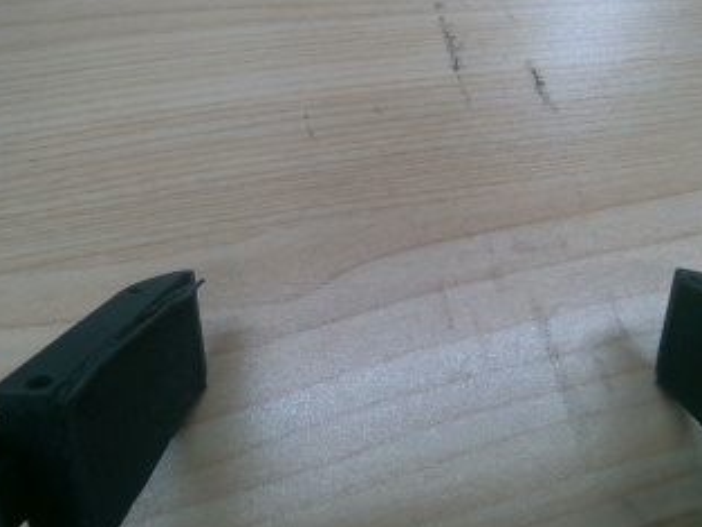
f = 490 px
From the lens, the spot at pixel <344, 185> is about 5in away.
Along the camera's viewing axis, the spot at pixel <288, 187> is 5in out.
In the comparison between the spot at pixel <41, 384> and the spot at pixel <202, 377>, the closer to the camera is the spot at pixel <41, 384>.
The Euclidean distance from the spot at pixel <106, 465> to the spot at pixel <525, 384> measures 3in.
